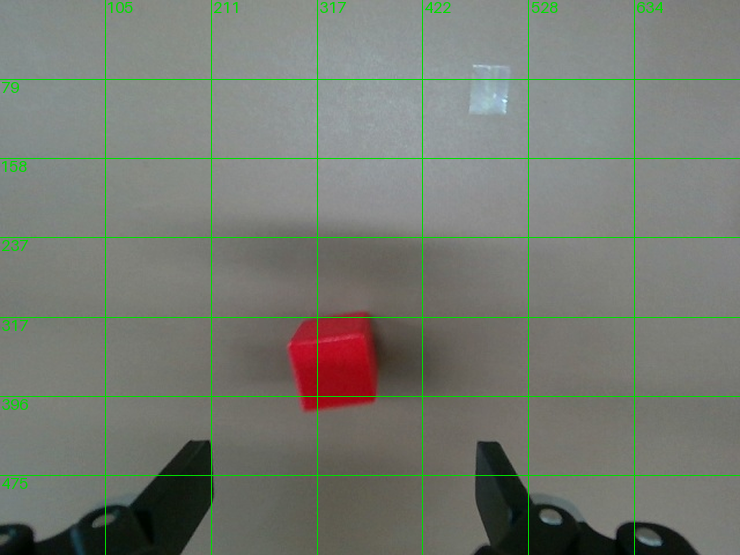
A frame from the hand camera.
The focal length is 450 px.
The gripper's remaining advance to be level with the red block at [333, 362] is 121 mm.
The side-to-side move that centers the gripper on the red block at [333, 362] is 15 mm left.
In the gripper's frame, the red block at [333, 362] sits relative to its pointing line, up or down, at 1 mm up.
